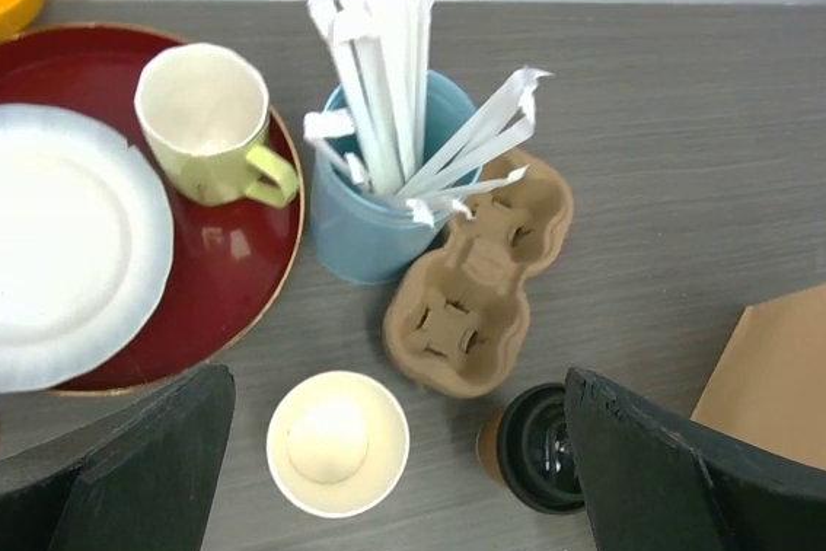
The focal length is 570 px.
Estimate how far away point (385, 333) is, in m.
0.43
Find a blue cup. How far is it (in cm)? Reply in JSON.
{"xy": [366, 241], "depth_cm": 39.3}
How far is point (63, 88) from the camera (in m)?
0.47
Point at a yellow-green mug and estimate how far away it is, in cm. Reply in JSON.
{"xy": [200, 98], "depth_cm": 40.6}
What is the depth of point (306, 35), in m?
0.53
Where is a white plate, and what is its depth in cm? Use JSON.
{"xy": [57, 222], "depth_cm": 42.6}
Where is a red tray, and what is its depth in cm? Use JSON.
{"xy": [236, 248], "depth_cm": 46.4}
